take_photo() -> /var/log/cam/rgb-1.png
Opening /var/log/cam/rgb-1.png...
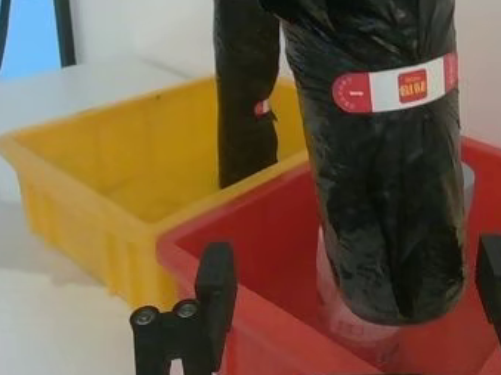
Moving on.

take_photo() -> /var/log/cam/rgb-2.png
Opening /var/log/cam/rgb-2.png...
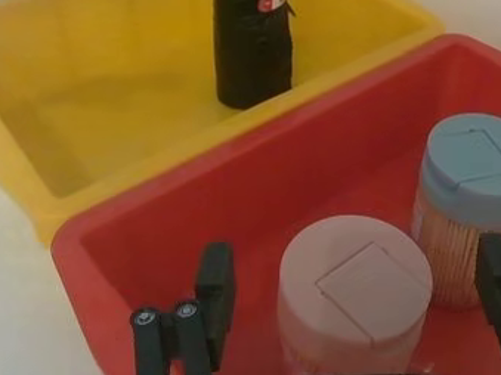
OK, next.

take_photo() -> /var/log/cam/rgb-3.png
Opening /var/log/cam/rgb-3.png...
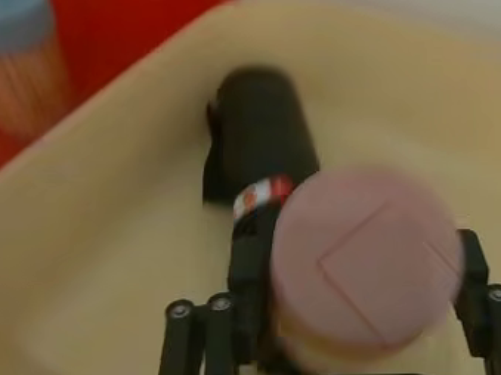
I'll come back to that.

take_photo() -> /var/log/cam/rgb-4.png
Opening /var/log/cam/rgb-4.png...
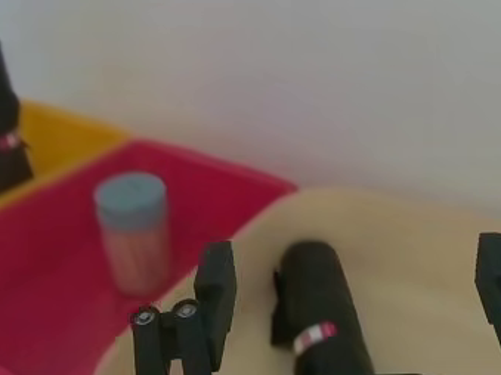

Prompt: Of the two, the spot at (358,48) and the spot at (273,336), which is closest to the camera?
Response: the spot at (273,336)

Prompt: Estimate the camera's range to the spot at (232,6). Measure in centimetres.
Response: I'd say 47.4 centimeters.

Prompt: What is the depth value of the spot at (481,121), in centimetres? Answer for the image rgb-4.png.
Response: The camera is 39.5 centimeters from the spot at (481,121).

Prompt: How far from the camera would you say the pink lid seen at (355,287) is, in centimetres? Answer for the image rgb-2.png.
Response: It's 18.4 centimeters away.

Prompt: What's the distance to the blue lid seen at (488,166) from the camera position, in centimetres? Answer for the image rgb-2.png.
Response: Approximately 21.8 centimeters.

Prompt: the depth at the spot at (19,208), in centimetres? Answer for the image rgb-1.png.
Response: 47.1 centimeters.

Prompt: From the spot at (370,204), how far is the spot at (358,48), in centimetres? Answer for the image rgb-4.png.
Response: Roughly 12.3 centimeters.

